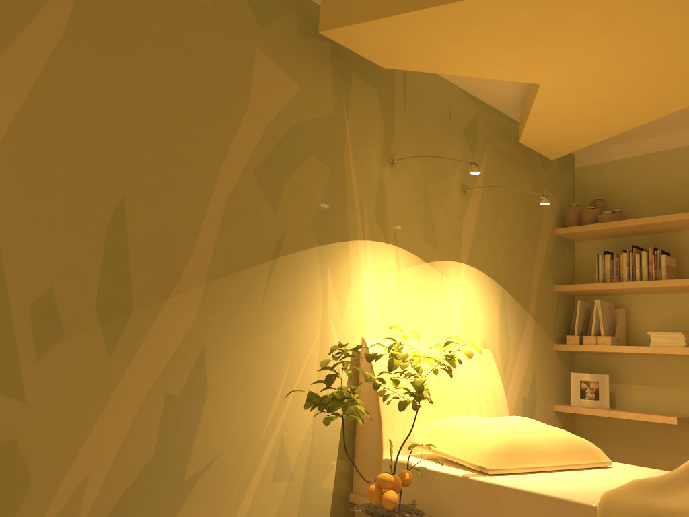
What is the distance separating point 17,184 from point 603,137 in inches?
120

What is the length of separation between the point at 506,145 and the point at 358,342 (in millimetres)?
1806

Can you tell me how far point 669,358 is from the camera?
3780 mm

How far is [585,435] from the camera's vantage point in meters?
4.08

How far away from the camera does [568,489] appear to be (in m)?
2.08

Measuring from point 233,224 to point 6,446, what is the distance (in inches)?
42.1

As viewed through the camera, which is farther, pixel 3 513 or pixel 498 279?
pixel 498 279

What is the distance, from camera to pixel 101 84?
204 centimetres

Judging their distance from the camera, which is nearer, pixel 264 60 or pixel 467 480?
pixel 467 480

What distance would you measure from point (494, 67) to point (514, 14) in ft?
1.41

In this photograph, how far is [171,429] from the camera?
2.12m

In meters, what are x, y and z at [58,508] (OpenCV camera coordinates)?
(-0.88, 0.77, 1.84)

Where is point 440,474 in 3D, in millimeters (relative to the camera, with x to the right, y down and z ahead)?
(369, 830, 2298)

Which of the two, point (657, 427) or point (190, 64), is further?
point (657, 427)

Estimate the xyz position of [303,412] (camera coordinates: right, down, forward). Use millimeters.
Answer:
(-172, 654, 2526)

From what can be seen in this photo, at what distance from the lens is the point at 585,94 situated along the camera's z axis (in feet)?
9.73

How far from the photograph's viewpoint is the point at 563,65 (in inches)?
106

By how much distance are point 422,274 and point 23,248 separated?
75.2 inches

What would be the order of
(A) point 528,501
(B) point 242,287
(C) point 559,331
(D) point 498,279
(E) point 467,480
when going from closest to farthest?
(A) point 528,501 < (E) point 467,480 < (B) point 242,287 < (D) point 498,279 < (C) point 559,331

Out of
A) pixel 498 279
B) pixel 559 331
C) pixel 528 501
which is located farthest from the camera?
pixel 559 331

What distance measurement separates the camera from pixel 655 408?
380 centimetres

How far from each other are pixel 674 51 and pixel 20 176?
8.44ft

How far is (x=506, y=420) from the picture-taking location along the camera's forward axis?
2690 mm
